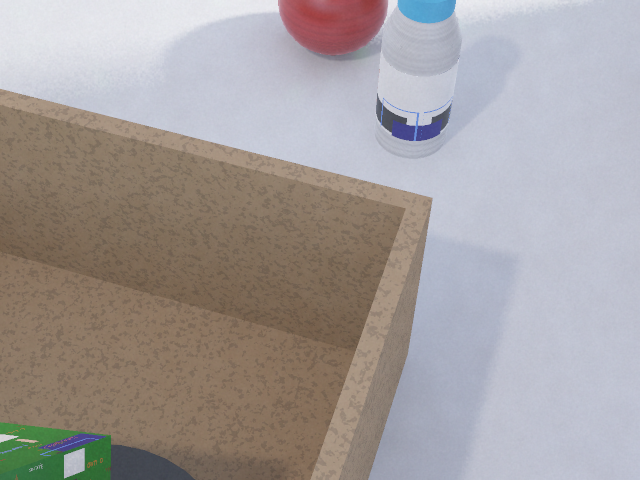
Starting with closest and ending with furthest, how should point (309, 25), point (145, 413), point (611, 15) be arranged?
point (145, 413), point (309, 25), point (611, 15)

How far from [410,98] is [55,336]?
22.4cm

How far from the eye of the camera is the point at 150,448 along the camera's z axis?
49.2cm

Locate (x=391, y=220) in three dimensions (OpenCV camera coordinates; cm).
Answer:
(3.0, -0.8, 44.0)

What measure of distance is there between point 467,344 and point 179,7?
0.304m

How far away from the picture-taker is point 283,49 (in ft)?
2.188

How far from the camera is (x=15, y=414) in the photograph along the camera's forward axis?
50.1 centimetres

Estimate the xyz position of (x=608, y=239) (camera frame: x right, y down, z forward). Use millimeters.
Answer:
(157, 0, 578)

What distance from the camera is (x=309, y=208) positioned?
0.451m

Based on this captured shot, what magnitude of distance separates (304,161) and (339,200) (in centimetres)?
17.2

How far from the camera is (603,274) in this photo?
22.20 inches

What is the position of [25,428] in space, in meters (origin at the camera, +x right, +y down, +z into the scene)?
(-0.099, 0.063, 0.357)

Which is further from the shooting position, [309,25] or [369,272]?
[309,25]

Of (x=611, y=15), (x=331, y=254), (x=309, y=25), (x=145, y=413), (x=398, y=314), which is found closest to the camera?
(x=398, y=314)

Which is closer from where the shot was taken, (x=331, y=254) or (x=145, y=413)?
(x=331, y=254)

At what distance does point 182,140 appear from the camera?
1.483 ft

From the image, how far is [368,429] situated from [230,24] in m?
0.344

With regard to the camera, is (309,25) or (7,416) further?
(309,25)

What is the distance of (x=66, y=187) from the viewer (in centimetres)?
49.6

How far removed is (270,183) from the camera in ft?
1.464

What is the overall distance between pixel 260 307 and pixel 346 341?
0.149 feet

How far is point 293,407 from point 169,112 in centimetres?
21.3

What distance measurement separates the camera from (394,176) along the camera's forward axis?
0.604m
